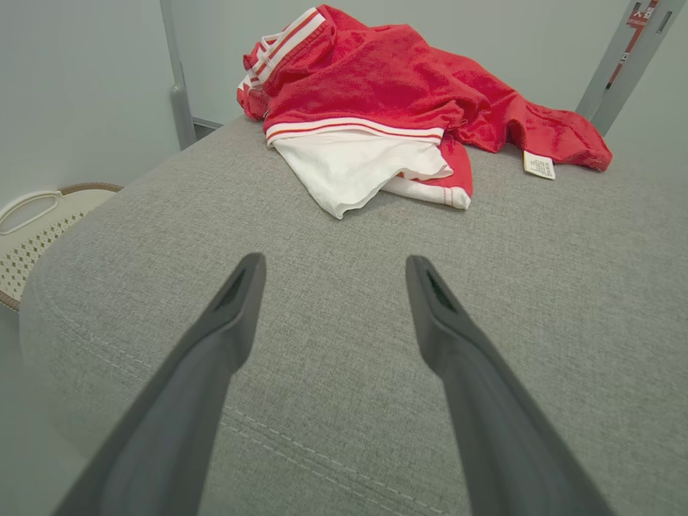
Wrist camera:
Q: Which is nearer to the camera, would you say: the surface at (x=341, y=324) or the surface at (x=256, y=489)?
A: the surface at (x=256, y=489)
Q: Need to know if the surface at (x=20, y=93) is further from the camera than the surface at (x=190, y=173). (Y/N)
A: Y
Q: If you stretched a string from the surface at (x=380, y=272) straight to the surface at (x=256, y=489), how long would it be? No need to be exact.
A: 13cm
Q: how far away is the surface at (x=116, y=350) from the camera in this shot
No need to be exact.
A: 18cm
Q: Need depth of the surface at (x=380, y=272) from the camera. No need to be exact.
A: 22cm
